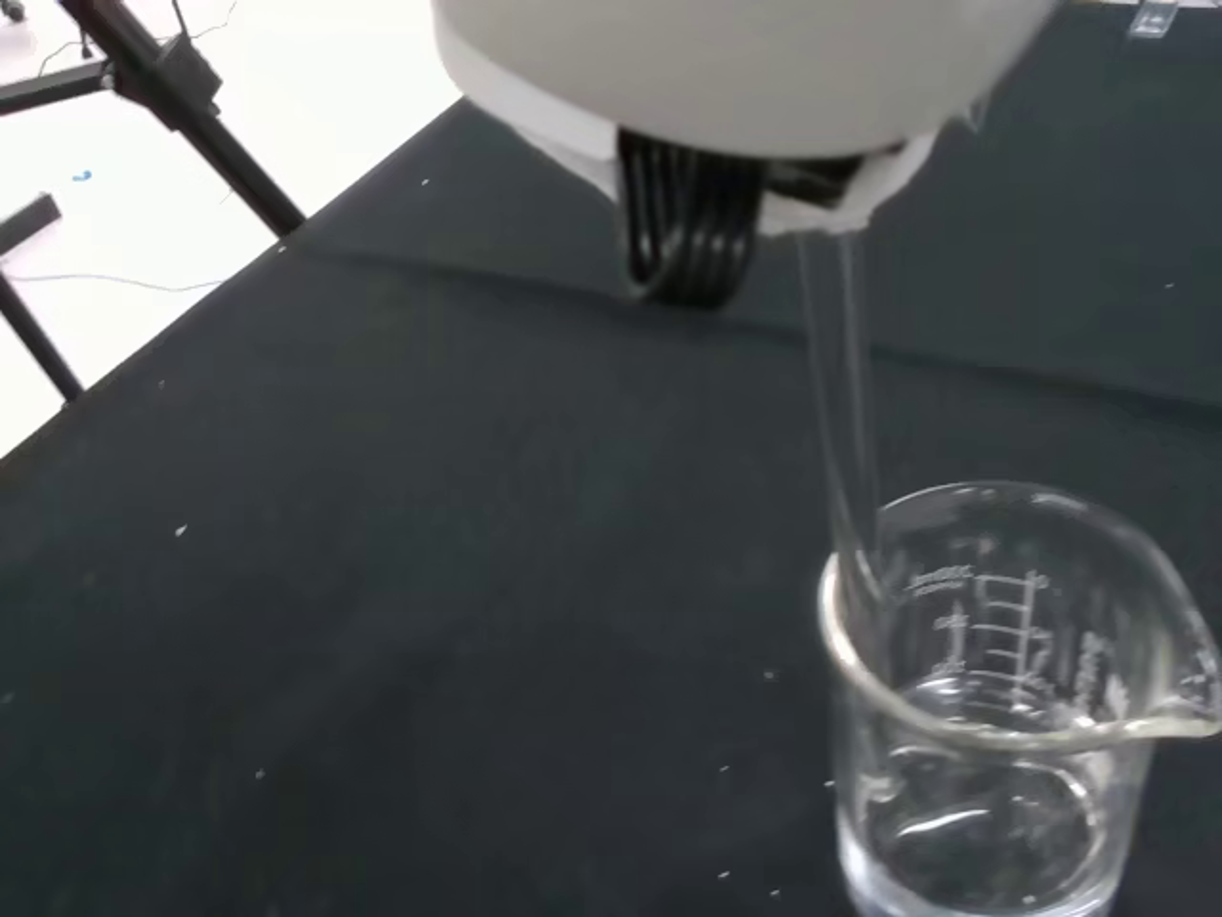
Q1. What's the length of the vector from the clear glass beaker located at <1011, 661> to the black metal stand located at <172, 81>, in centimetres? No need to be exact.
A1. 47 cm.

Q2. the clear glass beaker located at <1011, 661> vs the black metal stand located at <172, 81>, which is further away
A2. The black metal stand.

